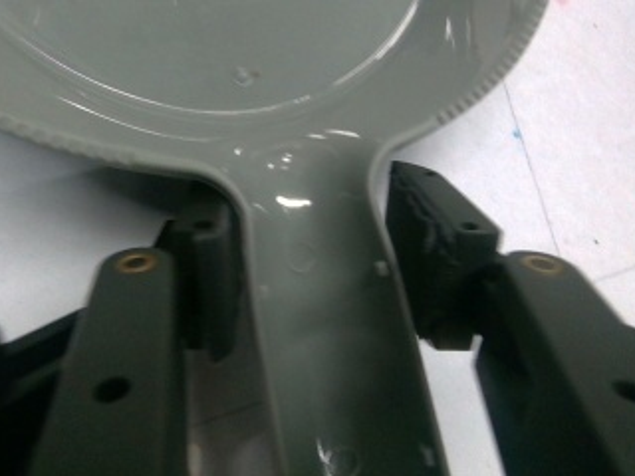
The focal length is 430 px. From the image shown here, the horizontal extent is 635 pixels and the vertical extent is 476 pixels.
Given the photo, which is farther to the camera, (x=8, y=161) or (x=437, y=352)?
(x=437, y=352)

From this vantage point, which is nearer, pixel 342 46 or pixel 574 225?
pixel 342 46

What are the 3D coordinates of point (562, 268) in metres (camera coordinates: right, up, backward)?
(0.042, -0.005, -0.077)

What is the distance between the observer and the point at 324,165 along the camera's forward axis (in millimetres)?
101

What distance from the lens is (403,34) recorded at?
0.386ft

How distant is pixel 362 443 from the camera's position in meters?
0.078

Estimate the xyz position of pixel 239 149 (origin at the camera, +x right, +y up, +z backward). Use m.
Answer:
(-0.018, 0.020, -0.098)

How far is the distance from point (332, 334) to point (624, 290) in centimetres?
10.2

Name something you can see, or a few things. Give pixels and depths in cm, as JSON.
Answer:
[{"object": "pan", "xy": [213, 60], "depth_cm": 10.2}, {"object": "grey handle", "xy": [322, 298], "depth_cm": 9.0}]

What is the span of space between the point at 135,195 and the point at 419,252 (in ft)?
0.202

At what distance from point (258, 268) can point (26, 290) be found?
2.00 inches

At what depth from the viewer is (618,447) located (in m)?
0.048

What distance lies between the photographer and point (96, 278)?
0.069 meters

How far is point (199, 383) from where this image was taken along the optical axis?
3.58 inches

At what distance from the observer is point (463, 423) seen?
4.50 inches

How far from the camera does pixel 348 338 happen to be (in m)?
0.086

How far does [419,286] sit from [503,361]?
0.82 inches

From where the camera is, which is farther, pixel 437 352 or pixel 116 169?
pixel 437 352
